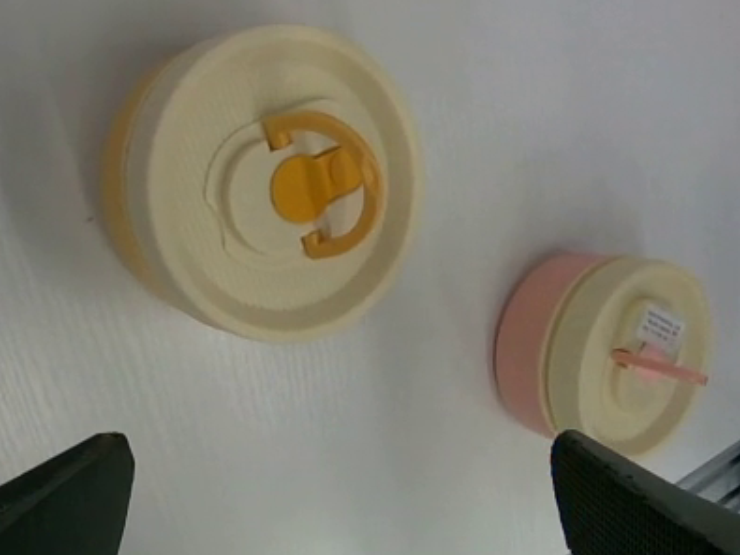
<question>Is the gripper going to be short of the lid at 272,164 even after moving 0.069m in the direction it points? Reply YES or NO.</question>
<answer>YES</answer>
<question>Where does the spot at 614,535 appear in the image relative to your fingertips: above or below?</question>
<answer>below</answer>
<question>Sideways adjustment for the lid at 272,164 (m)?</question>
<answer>0.023 to the left</answer>
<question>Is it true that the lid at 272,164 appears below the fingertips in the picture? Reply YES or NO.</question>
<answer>NO</answer>
